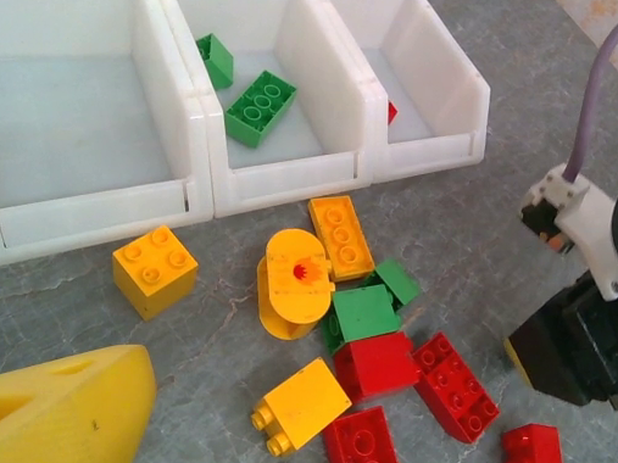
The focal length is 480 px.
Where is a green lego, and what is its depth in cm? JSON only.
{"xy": [257, 110], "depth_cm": 36.4}
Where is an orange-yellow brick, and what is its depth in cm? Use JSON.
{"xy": [155, 271], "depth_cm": 25.5}
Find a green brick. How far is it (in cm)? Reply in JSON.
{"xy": [361, 313], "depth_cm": 29.8}
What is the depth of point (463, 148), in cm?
41.4
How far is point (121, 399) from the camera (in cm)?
8.6
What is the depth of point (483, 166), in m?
0.473
